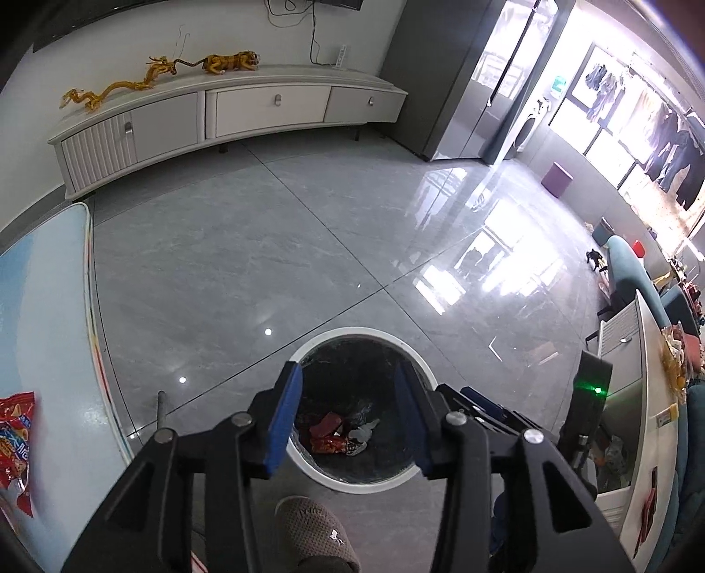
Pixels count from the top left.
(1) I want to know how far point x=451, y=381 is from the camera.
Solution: 72.2 cm.
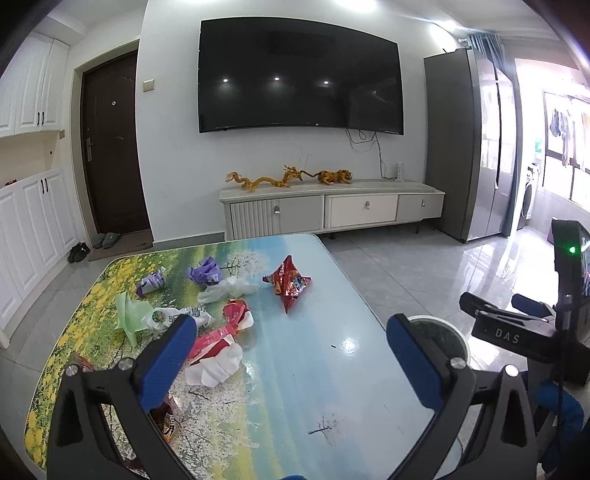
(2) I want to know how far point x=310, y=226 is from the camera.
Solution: 146.8 cm.
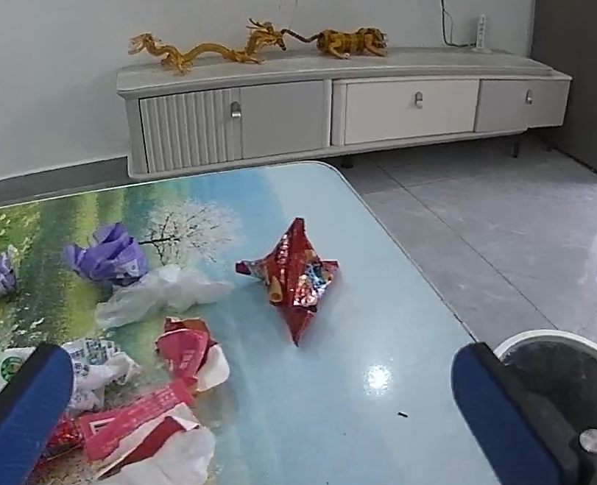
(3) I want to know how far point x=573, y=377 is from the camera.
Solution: 57.6 cm.
